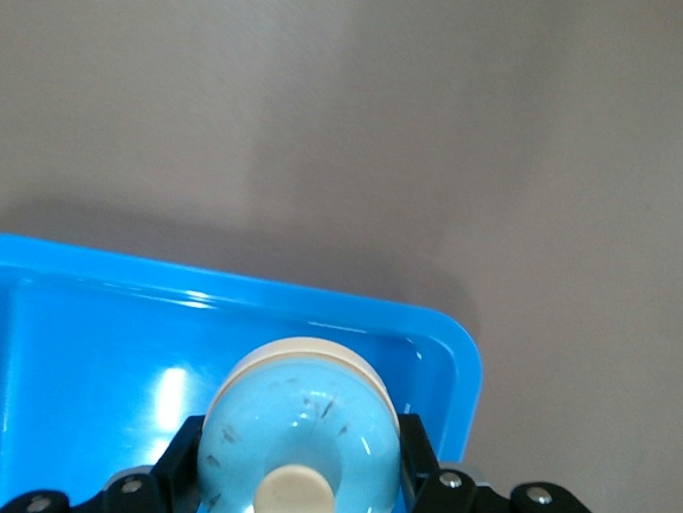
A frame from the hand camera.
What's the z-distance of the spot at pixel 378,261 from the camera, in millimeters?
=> The camera is 249 mm from the spot at pixel 378,261.
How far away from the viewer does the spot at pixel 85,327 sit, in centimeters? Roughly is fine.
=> Approximately 23 cm.
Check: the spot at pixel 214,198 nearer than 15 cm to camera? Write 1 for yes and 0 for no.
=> 0
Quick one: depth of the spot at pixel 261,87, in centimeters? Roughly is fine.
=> Roughly 23 cm from the viewpoint.
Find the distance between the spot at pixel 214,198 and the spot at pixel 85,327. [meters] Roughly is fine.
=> Estimated: 0.09 m.
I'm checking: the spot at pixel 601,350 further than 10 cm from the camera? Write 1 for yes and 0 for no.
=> 1
